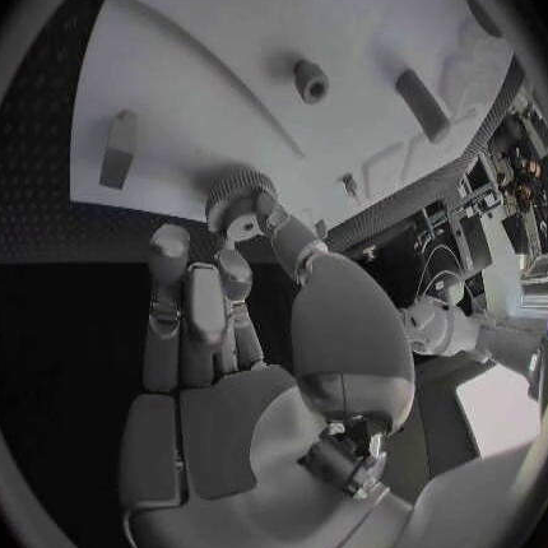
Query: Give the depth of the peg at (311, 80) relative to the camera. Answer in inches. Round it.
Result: Approx. 2 inches.
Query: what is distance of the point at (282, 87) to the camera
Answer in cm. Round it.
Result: Approx. 6 centimetres.
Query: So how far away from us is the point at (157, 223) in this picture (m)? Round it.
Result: Approx. 0.15 metres.
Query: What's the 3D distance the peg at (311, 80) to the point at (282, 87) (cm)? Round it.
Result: Approx. 2 centimetres.
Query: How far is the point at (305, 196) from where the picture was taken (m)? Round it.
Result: Approx. 0.20 metres.
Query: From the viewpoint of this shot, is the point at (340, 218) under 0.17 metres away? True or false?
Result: False.
